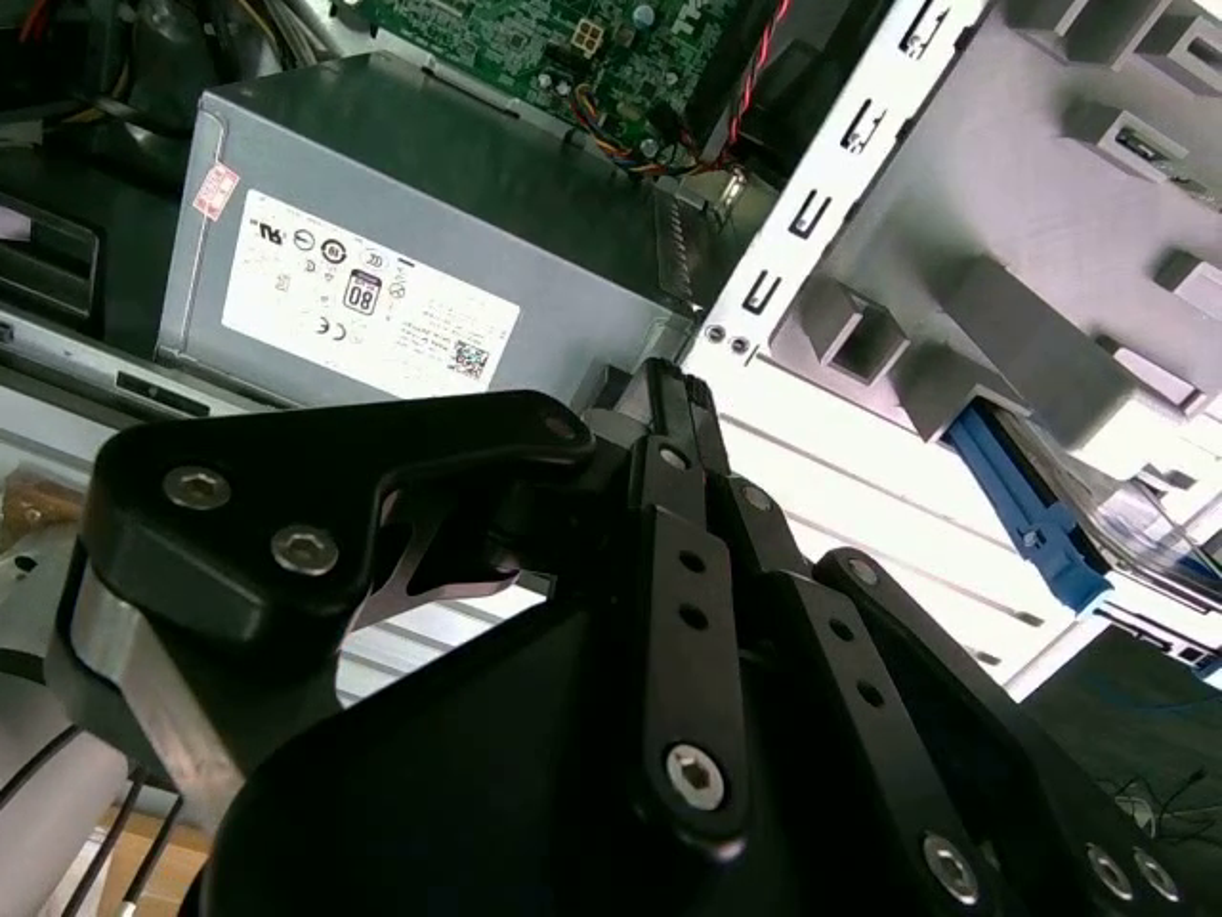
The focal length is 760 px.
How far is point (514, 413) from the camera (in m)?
0.11
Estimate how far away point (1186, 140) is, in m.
0.32
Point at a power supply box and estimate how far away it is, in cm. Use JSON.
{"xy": [388, 239], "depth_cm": 20.2}
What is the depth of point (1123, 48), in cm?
26.9
